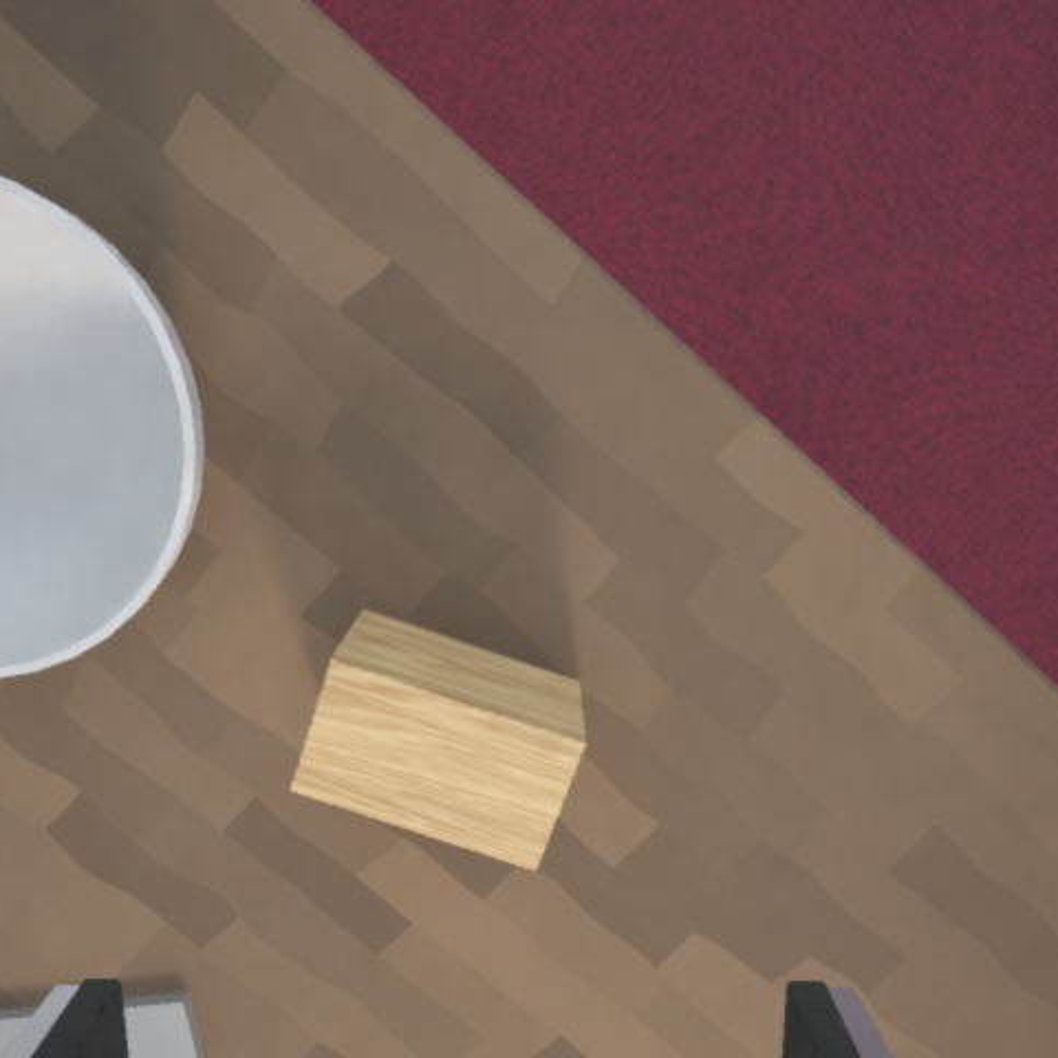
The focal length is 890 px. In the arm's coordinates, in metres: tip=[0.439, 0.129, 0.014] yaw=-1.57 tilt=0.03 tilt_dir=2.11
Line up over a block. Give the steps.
Block: at (444, 739)
Spot straight below the gripper: (491, 745)
Error right in the picture ≈ -0.014 m
Error up in the picture ≈ 0.002 m
Picture right, in the arm's axes = (cos(yaw), sin(yaw)) = (cos(-1.57), sin(-1.57)) = (0.001, -1.000)
Picture up, in the arm's axes = (-sin(yaw), cos(yaw)) = (1.000, 0.001)
Move = error right * picture right + error up * picture up = -0.014 * (0.001, -1.000) + 0.002 * (1.000, 0.001) = (0.002, 0.014) m
Goal = tip + move = (0.439, 0.129) + (0.002, 0.014) = (0.441, 0.143) m
Length of the move = sqrt(0.002^2 + 0.014^2) = 0.014 m
Already lined up (within 0.02 m)? 0.014 < 0.02, so yes
